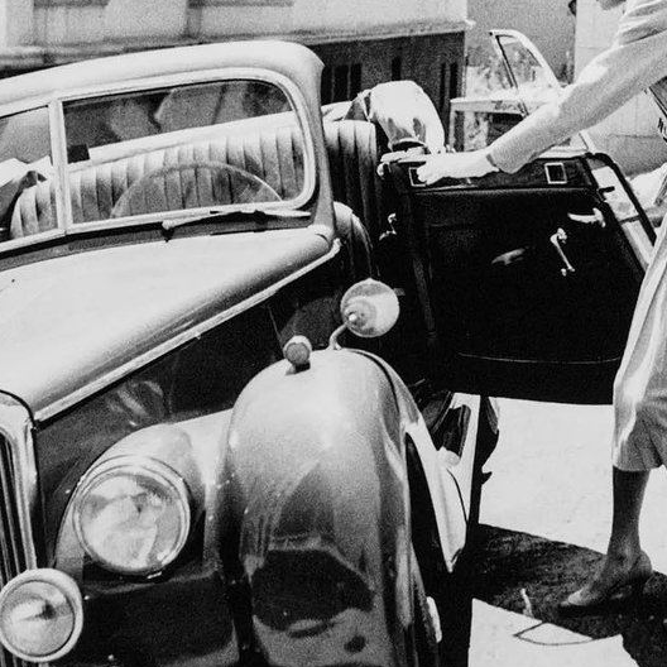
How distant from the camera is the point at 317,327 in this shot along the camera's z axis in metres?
4.07

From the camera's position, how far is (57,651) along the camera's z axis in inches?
117

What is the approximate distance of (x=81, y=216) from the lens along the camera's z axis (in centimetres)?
411

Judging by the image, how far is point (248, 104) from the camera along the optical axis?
167 inches

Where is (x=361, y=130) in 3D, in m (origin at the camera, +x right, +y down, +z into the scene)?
(0.08, -0.59, 4.60)

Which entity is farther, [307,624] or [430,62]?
[430,62]

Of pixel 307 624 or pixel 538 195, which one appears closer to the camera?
pixel 307 624

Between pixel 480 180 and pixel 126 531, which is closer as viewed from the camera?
pixel 126 531

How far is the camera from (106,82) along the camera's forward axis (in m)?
4.21

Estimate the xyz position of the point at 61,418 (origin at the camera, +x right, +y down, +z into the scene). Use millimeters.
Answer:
(-541, 168, 3247)

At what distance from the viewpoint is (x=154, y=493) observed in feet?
9.88

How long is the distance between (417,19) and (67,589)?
180 inches

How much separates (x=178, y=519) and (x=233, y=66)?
1605 mm

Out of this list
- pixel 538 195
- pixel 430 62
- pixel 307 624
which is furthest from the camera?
pixel 430 62

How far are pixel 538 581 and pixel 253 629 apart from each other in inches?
61.8

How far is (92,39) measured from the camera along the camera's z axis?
1063 cm

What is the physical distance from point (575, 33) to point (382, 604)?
473 centimetres

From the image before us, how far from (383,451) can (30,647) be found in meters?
0.74

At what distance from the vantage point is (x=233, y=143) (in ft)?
13.8

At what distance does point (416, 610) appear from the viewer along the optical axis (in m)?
3.10

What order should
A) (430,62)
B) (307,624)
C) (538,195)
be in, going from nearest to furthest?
1. (307,624)
2. (538,195)
3. (430,62)

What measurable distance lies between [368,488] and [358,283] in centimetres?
103

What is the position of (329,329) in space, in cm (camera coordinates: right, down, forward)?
(-1, -1, 412)
